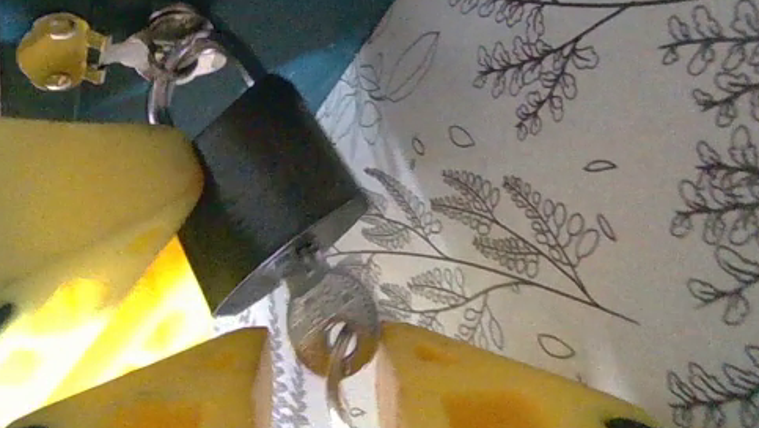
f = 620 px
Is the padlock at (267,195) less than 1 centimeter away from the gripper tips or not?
no
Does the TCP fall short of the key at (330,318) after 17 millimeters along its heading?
no
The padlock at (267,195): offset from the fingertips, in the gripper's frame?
9 millimeters left, then 20 millimeters up, then 14 millimeters forward
